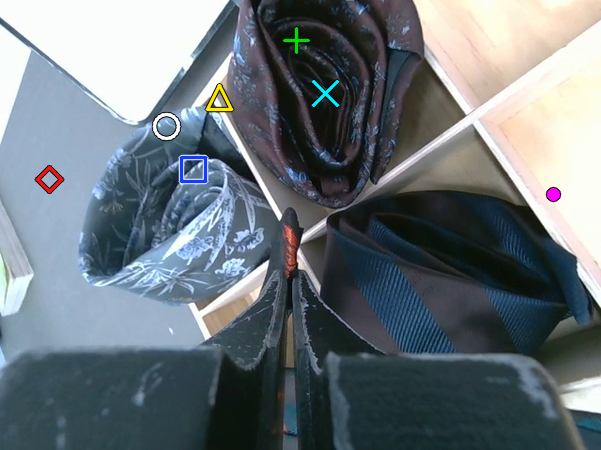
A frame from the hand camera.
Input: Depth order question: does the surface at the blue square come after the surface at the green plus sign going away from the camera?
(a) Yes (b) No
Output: a
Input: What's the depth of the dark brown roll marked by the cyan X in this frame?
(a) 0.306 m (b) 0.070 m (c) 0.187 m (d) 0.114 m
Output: c
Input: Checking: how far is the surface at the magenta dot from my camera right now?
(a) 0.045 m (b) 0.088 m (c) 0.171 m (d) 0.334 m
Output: c
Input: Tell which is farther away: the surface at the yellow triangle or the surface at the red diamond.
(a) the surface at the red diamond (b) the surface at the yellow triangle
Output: a
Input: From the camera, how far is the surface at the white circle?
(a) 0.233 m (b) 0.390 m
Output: a
